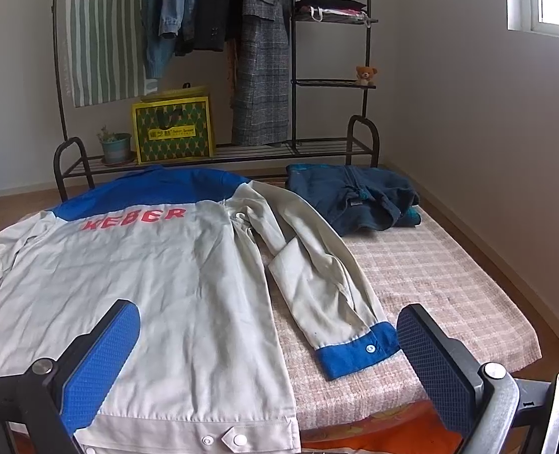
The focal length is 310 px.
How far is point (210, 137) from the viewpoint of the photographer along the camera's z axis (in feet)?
3.94

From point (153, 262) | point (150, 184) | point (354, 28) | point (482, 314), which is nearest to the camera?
point (482, 314)

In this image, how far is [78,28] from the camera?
0.90 meters

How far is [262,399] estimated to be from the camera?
317 millimetres

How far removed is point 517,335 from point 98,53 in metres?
1.59

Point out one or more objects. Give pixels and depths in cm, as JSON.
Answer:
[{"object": "dark blue garment", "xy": [352, 195], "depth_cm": 64.8}]

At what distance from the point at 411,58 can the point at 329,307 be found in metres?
1.57

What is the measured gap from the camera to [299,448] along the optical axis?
286mm

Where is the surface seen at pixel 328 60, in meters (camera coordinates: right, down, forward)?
(0.277, -0.905, 1.503)

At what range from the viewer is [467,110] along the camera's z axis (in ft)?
3.61

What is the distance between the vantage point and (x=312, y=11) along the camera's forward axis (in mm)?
984

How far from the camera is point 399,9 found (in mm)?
1388

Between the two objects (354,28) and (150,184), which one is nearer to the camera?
(150,184)

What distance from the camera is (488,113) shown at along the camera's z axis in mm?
971

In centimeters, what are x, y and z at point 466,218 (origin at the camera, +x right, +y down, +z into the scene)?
(83.3, -2.9, 119.8)

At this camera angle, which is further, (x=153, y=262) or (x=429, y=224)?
(x=429, y=224)

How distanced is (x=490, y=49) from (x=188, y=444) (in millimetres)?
1450

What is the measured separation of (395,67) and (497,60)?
2.821 feet
